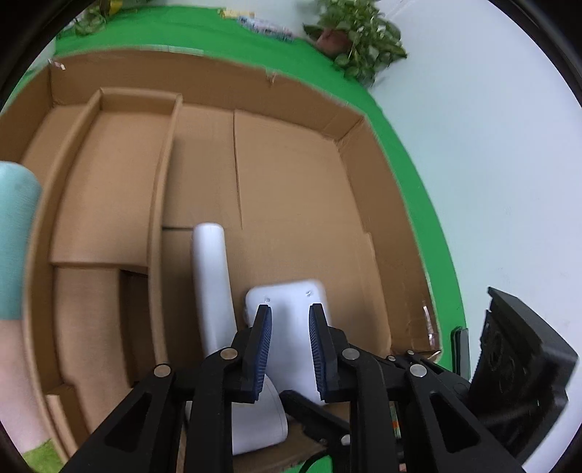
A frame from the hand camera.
[request] Figure out whether the spot at (413, 316) or the spot at (299, 375) is nearer the camera. Answer in a sentence.
[reply] Of the spot at (299, 375) and the spot at (413, 316), the camera is closer to the spot at (299, 375).
[request] closer to camera: the spot at (398, 112) or the spot at (119, 205)? Answer in a sentence.
[reply] Of the spot at (398, 112) and the spot at (119, 205), the shallower in depth is the spot at (119, 205).
[request] What distance separates the spot at (411, 203) from the camera? [centimeters] Answer in a sentence.
[reply] The spot at (411, 203) has a depth from the camera of 50.6 cm.
[request] What distance separates the spot at (414, 307) from the camera? [centimeters] Answer in a sentence.
[reply] The spot at (414, 307) sits 25.1 cm from the camera.
[request] How far is the spot at (190, 305) from me, looking through this camera? [centimeters] Answer in a sentence.
[reply] The spot at (190, 305) is at a depth of 16.6 cm.
